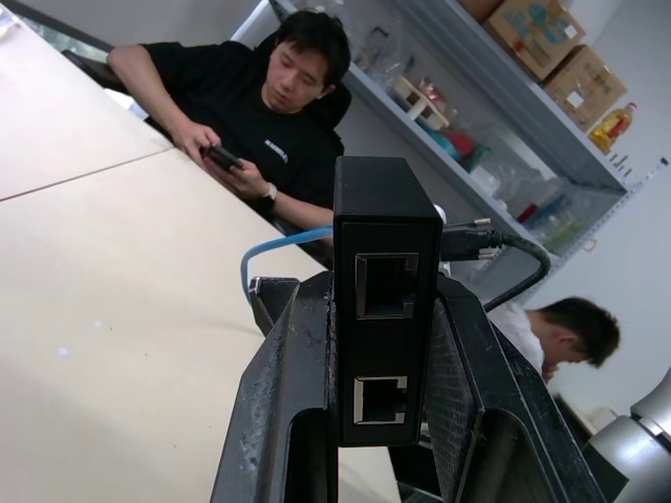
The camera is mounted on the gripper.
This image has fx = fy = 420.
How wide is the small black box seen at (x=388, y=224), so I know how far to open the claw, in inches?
Close to 0.8 inches.
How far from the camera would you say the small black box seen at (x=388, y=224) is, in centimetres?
That's 7.6 centimetres.
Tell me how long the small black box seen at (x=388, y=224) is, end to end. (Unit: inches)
I'd put the small black box seen at (x=388, y=224) at 2.7 inches.
